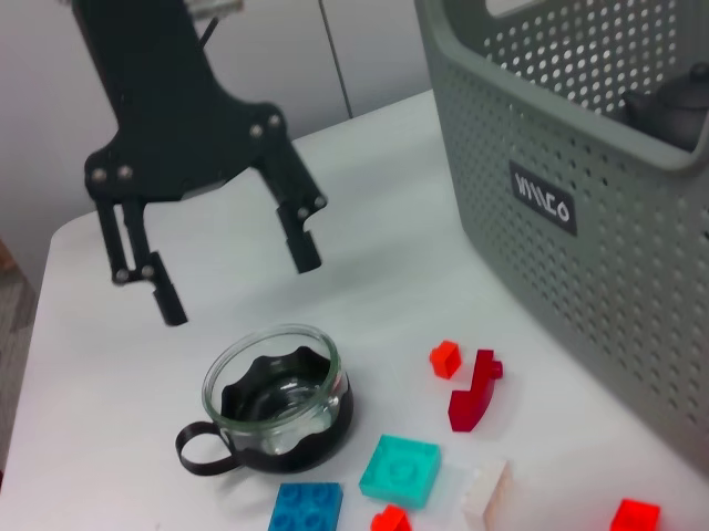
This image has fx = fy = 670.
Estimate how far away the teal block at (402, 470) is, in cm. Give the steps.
Physical size ~ 3.3 cm
Opposite edges: (370, 461), (434, 480)
Size in the image = sqrt((434 - 370)**2 + (480 - 461)**2) = 67 px
Distance from the camera = focal length * physical size / size in the image = 670 * 3.3 / 67 = 33.0 cm
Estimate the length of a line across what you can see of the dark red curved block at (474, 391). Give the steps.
Physical size ~ 4.8 cm
Opposite edges: (453, 430), (494, 357)
Size in the image = sqrt((494 - 453)**2 + (430 - 357)**2) = 84 px
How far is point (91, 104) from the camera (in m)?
0.675
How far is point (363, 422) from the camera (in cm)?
37.6
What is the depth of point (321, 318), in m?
0.460
